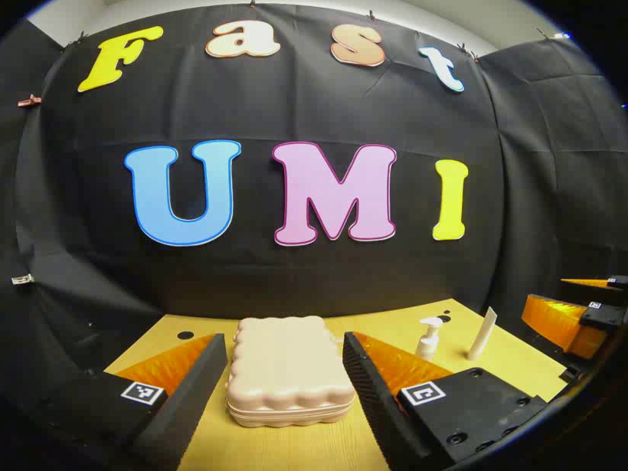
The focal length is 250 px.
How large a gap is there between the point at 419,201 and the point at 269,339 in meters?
0.624

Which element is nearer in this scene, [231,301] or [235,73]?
[235,73]

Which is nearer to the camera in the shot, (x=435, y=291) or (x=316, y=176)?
(x=316, y=176)

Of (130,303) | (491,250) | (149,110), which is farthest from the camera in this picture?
(491,250)

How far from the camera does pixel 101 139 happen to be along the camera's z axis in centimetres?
48.7

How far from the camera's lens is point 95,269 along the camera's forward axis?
59.0 cm

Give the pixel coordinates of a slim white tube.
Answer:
(483, 333)

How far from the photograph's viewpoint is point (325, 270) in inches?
28.92

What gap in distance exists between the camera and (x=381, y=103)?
2.208 feet

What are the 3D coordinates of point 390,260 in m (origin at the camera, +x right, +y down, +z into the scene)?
(0.251, 0.094, 0.765)

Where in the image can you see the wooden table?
(286,456)

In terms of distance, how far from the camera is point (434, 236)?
0.768 meters

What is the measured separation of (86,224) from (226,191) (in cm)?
51.8

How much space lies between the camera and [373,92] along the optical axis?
0.662 m

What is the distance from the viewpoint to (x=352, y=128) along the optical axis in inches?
26.04

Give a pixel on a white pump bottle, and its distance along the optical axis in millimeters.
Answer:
(430, 338), 460 millimeters

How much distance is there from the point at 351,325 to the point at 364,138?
684mm

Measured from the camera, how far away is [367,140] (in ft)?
2.219

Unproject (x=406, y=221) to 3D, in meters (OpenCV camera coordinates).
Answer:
(0.293, -0.046, 0.736)

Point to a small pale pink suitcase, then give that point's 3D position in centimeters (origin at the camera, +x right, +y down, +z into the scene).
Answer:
[288,372], at (-3.6, 27.1, 36.4)

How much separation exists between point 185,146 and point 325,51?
1.898 ft
